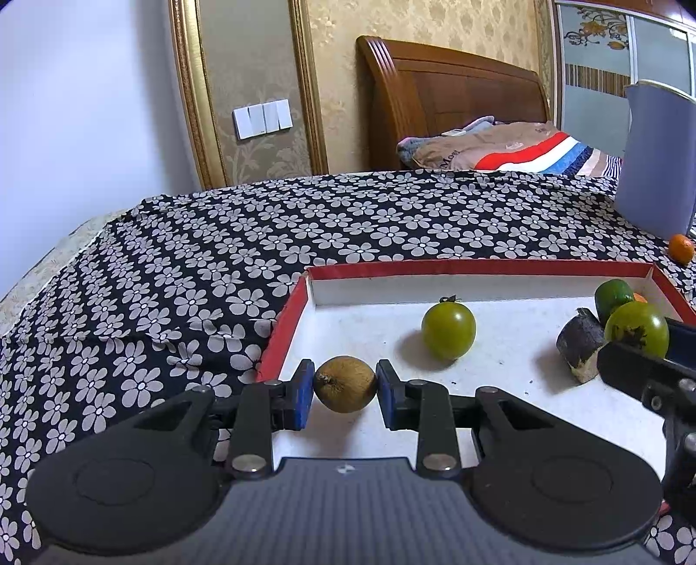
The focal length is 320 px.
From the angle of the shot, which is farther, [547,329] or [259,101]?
[259,101]

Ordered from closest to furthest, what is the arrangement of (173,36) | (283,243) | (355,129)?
(283,243) → (173,36) → (355,129)

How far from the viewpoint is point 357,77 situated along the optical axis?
0.989m

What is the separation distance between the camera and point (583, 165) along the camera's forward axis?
49.25 inches

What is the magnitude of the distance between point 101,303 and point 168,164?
65.4cm

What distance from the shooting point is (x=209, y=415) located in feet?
0.284

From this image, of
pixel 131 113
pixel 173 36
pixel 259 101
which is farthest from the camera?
pixel 259 101

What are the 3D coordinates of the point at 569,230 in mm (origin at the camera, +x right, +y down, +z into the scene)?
(274, -72, 325)

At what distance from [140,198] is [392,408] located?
928mm

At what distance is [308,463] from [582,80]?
3771 mm

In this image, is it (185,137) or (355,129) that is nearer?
(185,137)

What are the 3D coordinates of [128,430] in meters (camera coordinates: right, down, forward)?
(-0.054, 0.036, 0.063)

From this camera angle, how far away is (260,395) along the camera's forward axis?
0.097m

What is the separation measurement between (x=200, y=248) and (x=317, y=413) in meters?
0.278

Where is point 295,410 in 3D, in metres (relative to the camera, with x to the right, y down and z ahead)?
(-0.016, 0.040, 0.103)

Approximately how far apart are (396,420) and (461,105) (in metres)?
1.509

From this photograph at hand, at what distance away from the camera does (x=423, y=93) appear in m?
1.077

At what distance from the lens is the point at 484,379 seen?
18.0 centimetres

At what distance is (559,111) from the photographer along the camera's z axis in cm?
230.7

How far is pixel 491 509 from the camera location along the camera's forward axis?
0.042 meters

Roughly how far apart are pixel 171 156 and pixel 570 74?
3587 mm

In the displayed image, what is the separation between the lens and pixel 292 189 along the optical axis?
49.5cm
